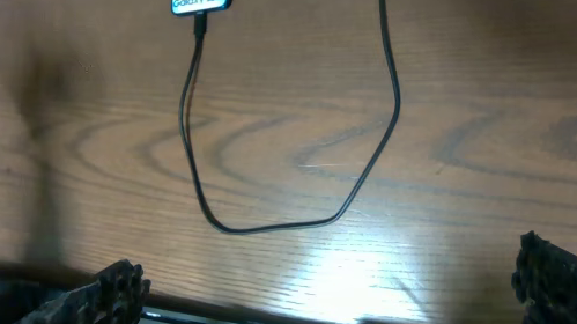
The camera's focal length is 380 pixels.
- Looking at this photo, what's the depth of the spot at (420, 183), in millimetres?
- Somewhere near 336 mm.
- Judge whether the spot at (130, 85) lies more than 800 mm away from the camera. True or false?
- false
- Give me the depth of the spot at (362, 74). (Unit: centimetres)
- It's 35.5 cm away.
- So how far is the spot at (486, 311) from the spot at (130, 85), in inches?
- Around 17.5 in.
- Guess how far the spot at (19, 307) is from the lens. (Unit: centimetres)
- The spot at (19, 307) sits about 45.8 cm away.
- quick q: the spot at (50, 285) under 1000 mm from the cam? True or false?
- true
